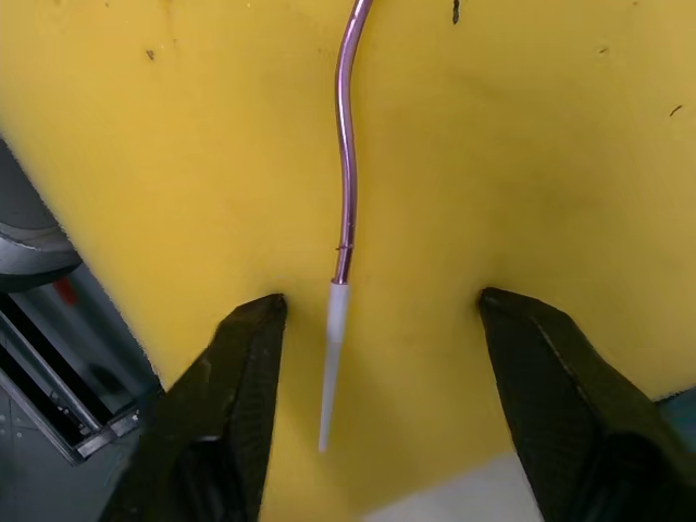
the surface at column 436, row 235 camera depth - 93 millimetres.
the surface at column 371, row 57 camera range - 83 millimetres.
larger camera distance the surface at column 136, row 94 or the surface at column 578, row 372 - The surface at column 136, row 94.
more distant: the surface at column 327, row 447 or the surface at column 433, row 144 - The surface at column 327, row 447.
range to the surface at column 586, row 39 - 82 millimetres.
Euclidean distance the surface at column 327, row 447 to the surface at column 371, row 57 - 93 millimetres.
